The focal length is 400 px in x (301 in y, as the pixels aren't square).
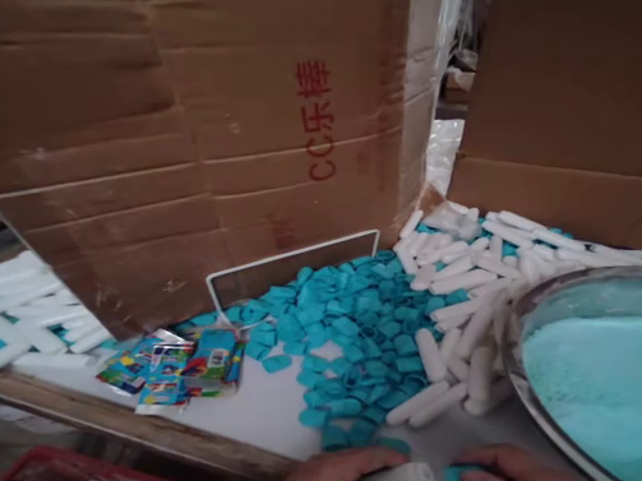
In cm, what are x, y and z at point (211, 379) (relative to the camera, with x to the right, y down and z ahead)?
(-11.2, 19.1, 40.2)

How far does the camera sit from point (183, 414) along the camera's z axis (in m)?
0.39

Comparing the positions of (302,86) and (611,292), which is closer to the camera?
(302,86)

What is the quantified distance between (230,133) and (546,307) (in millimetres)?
405

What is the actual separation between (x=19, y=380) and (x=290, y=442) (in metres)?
0.31

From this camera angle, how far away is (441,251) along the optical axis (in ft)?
1.83

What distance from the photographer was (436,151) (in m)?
0.93

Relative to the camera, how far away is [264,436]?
36.2cm

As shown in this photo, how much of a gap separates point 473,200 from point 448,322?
11.94 inches

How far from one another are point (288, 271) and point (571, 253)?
41.0cm

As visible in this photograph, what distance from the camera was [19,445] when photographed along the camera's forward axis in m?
1.03

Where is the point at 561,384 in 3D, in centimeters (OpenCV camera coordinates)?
(23.8, 18.7, 35.0)

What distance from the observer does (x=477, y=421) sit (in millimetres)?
362

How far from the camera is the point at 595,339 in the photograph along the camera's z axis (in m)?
0.40

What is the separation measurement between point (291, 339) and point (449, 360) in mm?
186

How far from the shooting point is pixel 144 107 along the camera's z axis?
0.34m

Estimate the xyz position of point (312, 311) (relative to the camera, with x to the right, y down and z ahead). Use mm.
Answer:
(-9, 117, 484)

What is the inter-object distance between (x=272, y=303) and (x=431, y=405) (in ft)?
0.82

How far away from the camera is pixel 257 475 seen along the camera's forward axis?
1.084 feet
